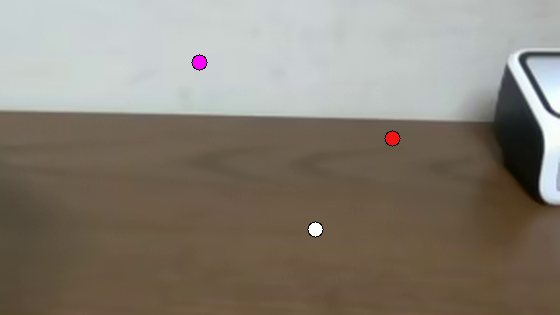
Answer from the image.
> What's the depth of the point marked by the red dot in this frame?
58.0 centimetres
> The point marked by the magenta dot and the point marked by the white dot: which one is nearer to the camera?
the point marked by the white dot
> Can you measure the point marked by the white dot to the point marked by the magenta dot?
22.2 centimetres
